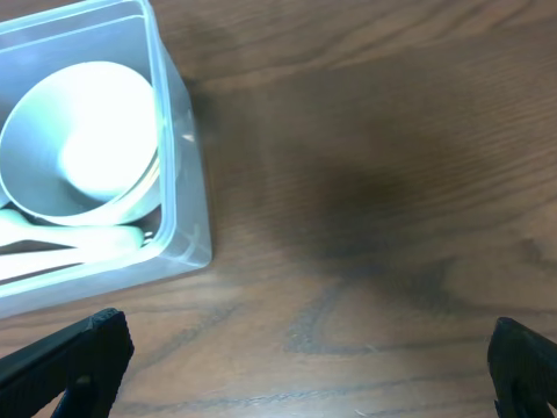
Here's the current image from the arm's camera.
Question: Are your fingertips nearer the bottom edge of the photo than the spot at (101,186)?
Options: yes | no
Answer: yes

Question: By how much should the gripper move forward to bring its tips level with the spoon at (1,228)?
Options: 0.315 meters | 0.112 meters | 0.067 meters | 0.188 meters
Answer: 0.188 meters

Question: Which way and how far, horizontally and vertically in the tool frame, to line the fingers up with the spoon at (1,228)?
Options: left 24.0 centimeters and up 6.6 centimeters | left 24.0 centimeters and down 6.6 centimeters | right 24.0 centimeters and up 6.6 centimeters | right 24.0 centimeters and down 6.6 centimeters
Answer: left 24.0 centimeters and down 6.6 centimeters

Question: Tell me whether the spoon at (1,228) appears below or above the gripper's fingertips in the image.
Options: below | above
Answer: above

